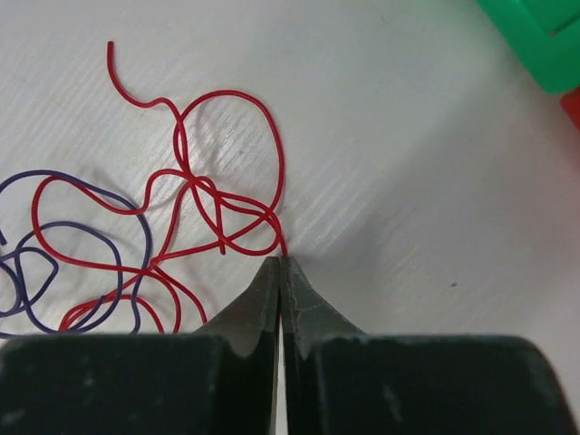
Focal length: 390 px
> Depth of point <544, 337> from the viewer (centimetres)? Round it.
15 centimetres
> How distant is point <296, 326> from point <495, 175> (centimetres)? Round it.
10 centimetres
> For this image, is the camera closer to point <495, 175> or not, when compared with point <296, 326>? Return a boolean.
false
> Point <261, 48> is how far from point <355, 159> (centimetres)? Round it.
5 centimetres
